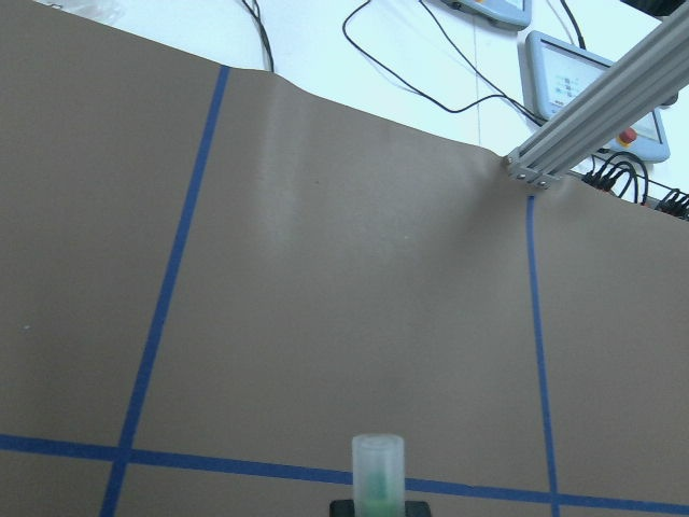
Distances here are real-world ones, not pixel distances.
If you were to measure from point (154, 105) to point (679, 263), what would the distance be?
2.213 ft

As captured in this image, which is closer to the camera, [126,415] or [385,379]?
[126,415]

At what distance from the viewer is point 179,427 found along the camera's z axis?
38.4 centimetres

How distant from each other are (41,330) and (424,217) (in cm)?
37.1

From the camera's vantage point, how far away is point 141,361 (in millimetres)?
392

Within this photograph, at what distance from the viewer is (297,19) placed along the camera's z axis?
0.73 metres

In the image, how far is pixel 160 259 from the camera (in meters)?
0.43

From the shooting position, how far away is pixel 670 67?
0.45 meters

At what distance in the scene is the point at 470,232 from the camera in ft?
1.83

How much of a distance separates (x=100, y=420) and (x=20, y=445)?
2.02 inches

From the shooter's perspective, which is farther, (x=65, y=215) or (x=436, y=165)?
(x=436, y=165)

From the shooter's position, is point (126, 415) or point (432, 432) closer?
point (126, 415)

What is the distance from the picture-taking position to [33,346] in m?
0.37

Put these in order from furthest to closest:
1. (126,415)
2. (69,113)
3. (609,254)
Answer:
(609,254)
(69,113)
(126,415)

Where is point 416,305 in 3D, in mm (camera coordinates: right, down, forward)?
(71, 45, 498)

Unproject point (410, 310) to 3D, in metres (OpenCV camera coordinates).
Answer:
(0.065, 0.050, 0.494)

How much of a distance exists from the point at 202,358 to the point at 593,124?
1.492 ft

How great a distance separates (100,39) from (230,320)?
1.002 feet

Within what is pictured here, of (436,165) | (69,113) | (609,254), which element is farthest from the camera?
(609,254)

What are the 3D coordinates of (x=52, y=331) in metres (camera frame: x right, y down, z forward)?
(-0.221, 0.053, 0.378)

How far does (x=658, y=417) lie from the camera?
556mm

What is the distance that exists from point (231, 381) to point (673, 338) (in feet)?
1.75

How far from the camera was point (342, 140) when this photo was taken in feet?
1.78
